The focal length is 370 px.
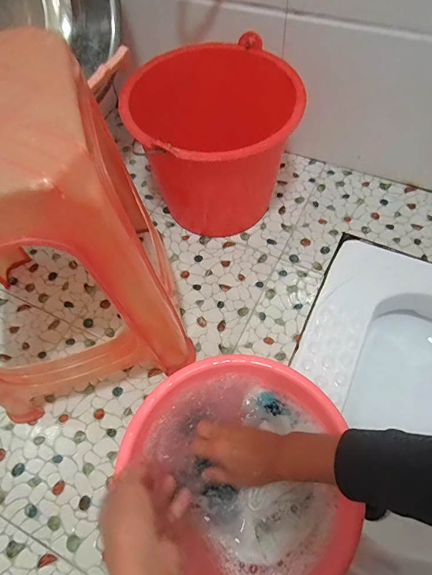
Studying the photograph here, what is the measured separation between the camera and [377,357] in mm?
787

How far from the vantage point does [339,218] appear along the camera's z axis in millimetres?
804

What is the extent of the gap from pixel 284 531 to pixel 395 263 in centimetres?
52.5

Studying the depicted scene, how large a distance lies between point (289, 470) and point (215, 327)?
1.022 ft

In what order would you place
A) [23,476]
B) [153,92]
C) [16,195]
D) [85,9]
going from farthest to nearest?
1. [153,92]
2. [85,9]
3. [23,476]
4. [16,195]

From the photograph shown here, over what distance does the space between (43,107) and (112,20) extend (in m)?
0.469

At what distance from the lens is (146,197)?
859 millimetres

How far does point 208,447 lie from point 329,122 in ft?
2.319

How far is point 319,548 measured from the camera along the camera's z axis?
462mm

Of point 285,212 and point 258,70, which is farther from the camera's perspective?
point 285,212

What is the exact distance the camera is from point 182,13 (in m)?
0.747

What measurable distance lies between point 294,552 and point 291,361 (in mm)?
283

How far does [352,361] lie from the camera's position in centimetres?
65.5

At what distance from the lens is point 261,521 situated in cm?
48.4

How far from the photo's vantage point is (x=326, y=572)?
0.445 m

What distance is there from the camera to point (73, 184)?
1.014 feet

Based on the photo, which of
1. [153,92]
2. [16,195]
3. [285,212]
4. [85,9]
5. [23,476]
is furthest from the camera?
[285,212]

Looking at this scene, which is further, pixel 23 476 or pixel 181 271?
pixel 181 271

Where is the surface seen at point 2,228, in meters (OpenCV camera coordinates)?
(-0.179, -0.050, 0.314)

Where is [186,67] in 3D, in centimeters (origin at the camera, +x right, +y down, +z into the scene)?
(-5.5, -41.4, 70.4)

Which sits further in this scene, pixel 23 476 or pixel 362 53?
pixel 362 53

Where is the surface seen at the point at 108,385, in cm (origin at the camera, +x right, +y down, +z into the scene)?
(-18.8, 17.3, 65.6)

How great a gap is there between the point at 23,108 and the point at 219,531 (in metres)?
0.530
